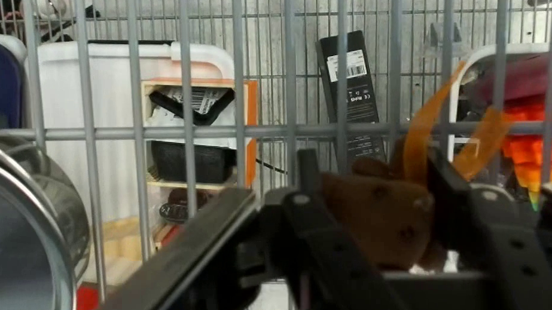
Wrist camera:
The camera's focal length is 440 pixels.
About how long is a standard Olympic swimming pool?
An Olympic swimming pool is 50 metres long.
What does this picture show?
A black gripper holds a brown object with an orange strap in front of a metal wire grid, with white bins, boxes and a round shiny metal item around it.
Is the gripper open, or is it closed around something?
Closed around something brown
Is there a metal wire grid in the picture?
Yes
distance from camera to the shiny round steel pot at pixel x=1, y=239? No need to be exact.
Roughly 17 cm
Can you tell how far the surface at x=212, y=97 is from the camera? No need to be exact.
Roughly 59 cm
